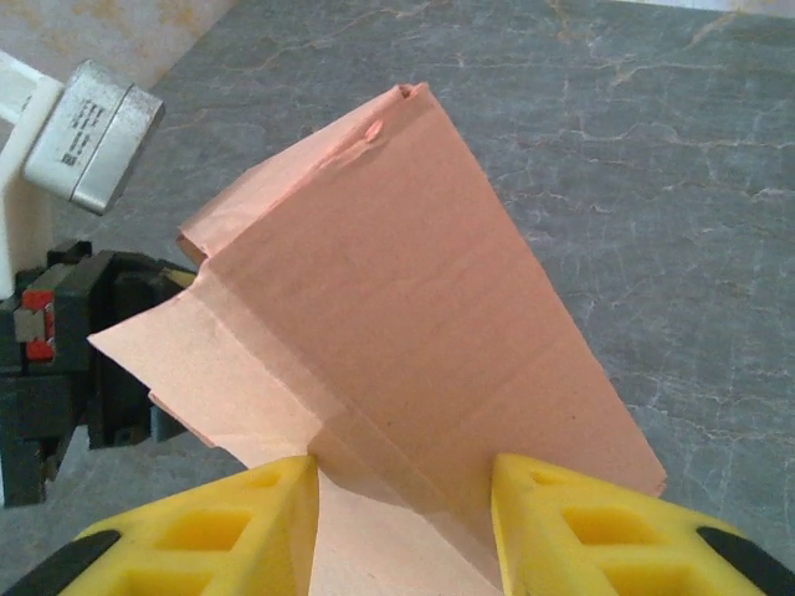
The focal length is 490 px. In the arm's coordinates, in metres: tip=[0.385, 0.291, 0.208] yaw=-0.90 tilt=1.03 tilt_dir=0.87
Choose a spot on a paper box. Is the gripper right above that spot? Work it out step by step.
Paper box: pixel (370, 323)
Where the gripper would land: (404, 476)
Offset right in the picture ≈ 0.004 m
Offset up in the picture ≈ 0.019 m
Picture right, in the arm's axes = (cos(yaw), sin(yaw)) = (cos(-0.90), sin(-0.90)) = (0.622, -0.783)
Picture up, in the arm's axes = (-sin(yaw), cos(yaw)) = (0.783, 0.622)
Move = offset right × picture right + offset up × picture up = 0.004 × (0.622, -0.783) + 0.019 × (0.783, 0.622) = (0.017, 0.009) m
New position = tip + move = (0.385, 0.291) + (0.017, 0.009) = (0.402, 0.300) m
Distance to move = √(0.017² + 0.009²) = 0.019 m
Lined up (within 0.02 m)? 0.019 < 0.02, so yes
